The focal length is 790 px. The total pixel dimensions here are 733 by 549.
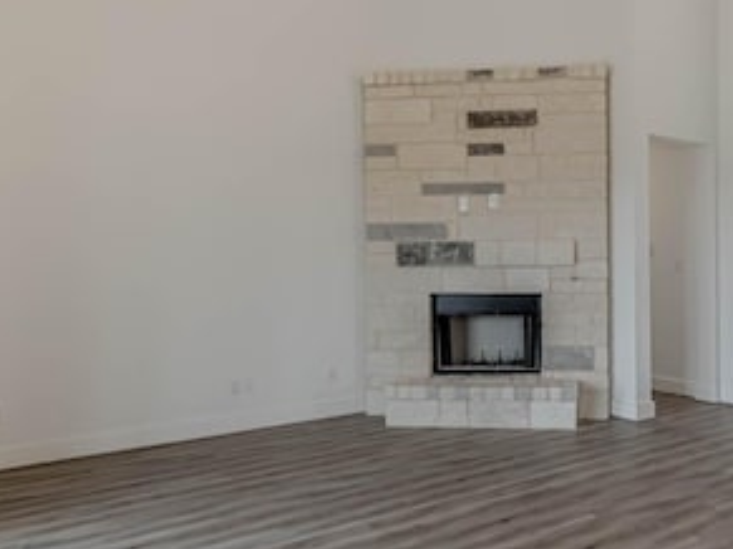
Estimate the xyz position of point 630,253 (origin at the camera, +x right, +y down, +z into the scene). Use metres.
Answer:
(2.09, -0.17, 5.96)

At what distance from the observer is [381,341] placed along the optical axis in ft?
21.7

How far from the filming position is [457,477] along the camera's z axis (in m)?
4.70

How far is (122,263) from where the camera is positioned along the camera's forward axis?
19.0 feet

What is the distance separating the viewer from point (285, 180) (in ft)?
21.1

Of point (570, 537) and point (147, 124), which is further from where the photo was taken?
point (147, 124)

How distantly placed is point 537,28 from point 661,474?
12.0 ft

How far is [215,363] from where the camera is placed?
616 cm

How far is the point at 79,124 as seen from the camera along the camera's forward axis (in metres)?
5.61

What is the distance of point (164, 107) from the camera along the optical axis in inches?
233

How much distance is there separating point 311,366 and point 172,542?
2719 mm

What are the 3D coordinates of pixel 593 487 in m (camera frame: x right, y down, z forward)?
(1.29, 1.21, 4.34)

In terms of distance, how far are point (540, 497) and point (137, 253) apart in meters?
3.26

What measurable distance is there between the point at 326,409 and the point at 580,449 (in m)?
2.25

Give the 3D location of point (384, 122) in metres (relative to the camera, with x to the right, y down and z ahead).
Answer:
(0.17, -1.26, 6.57)

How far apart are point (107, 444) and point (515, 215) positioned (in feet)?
11.0

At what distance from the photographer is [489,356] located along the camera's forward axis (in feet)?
21.6

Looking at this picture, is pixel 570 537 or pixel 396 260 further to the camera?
pixel 396 260

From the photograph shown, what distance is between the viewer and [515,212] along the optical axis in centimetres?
630

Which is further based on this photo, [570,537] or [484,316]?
[484,316]

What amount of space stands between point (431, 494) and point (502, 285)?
93.8 inches
